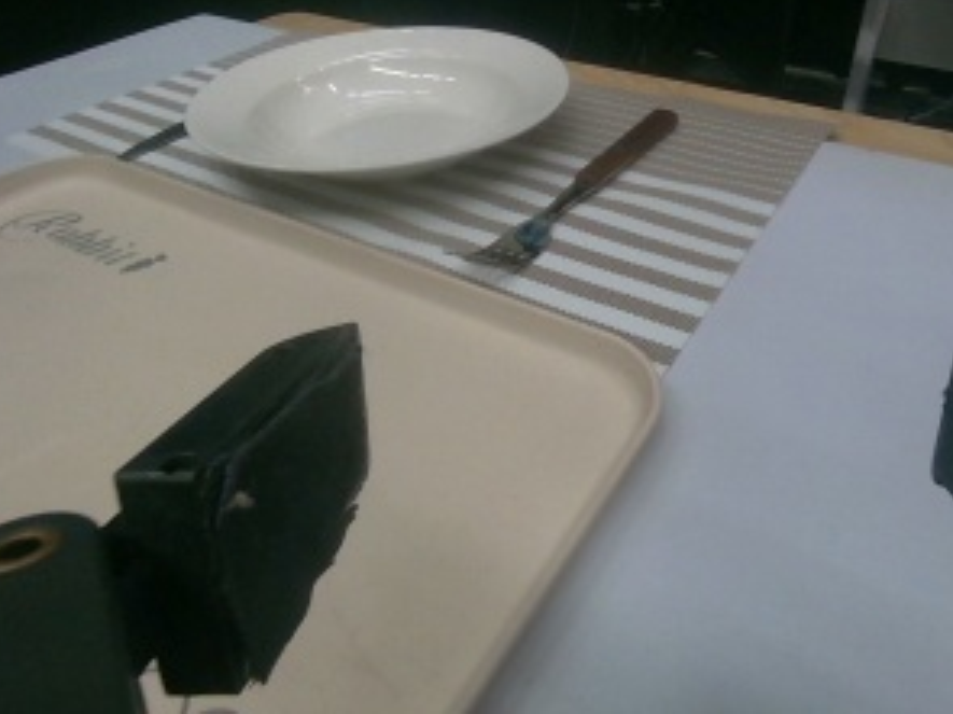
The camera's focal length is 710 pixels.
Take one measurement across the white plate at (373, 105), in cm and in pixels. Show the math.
Actual size ≈ 20.5 cm
Edges: (195, 103), (560, 103)
Size in the image = 560 - 195 = 365 px
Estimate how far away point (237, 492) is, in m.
0.064
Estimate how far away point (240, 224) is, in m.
0.341
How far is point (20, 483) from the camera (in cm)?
22.8
